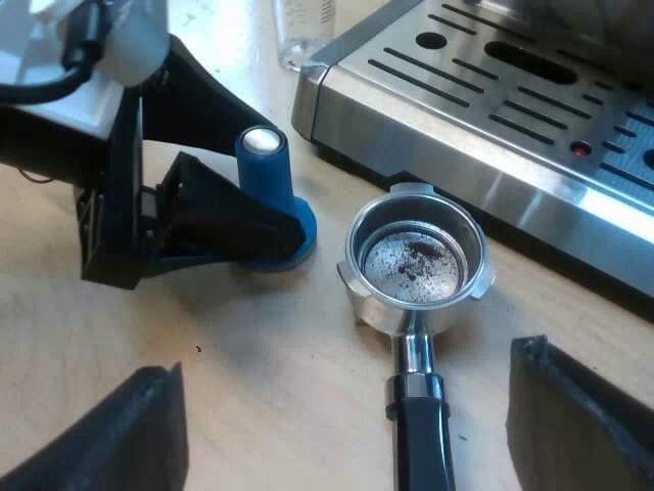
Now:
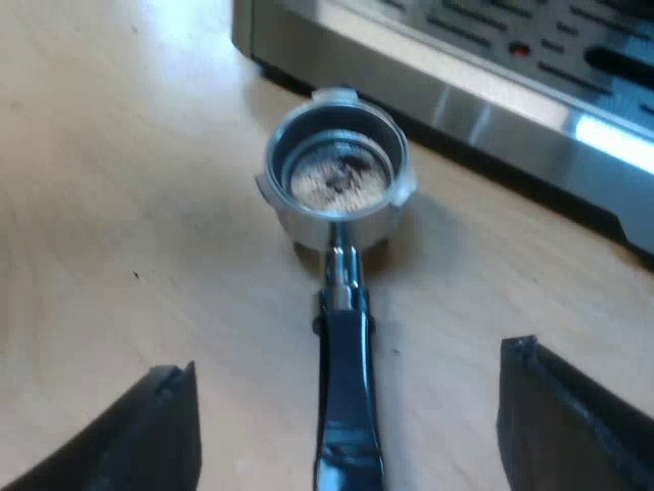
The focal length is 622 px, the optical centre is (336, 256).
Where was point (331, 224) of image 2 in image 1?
[407, 311]
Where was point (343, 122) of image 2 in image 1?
[418, 213]
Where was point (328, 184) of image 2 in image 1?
[401, 270]
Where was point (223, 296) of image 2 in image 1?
[289, 373]
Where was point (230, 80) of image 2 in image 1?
hidden
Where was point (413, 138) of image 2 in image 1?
hidden
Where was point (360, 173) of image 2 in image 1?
[431, 260]
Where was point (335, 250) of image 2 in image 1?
[408, 335]
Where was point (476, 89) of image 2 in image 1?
[540, 184]
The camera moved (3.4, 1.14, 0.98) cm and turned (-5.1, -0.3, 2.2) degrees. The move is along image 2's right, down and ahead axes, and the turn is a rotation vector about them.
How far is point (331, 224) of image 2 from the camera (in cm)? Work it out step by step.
In image 1: (407, 311)
Lens distortion: small
Without the rotation = (407, 311) rotated by (5.1, 0.3, -2.2) degrees = (411, 253)
Shift in x = 411 − 331 = 80 px
Pixels from centre = 411 − 336 = 75 px
Depth = (focal length × move right − pixels from centre × move ahead) ÷ shift = (622 × 3.4 − 75 × 0.98) ÷ 80 = (2114.8 − 73.5) ÷ 80 = 2041.3 ÷ 80 = 25.5 cm
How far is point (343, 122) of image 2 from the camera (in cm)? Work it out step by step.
In image 1: (418, 213)
Lens distortion: small
Without the rotation = (418, 213) rotated by (5.1, 0.3, -2.2) degrees = (419, 154)
Shift in x = 419 − 343 = 76 px
Pixels from centre = 419 − 336 = 83 px
Depth = (focal length × move right − pixels from centre × move ahead) ÷ shift = (622 × 3.4 − 83 × 0.98) ÷ 76 = (2114.8 − 81.34) ÷ 76 = 2033.46 ÷ 76 = 26.8 cm
